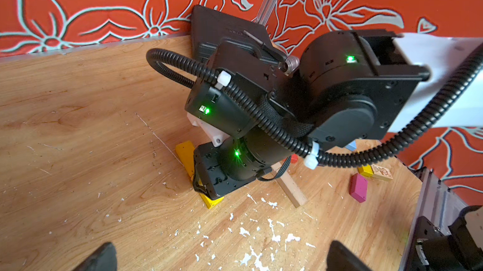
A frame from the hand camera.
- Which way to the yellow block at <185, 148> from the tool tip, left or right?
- left
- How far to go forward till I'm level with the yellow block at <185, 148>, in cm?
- 26.7 cm
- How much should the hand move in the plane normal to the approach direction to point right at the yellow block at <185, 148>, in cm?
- 6.5 cm to the left; 11.0 cm down
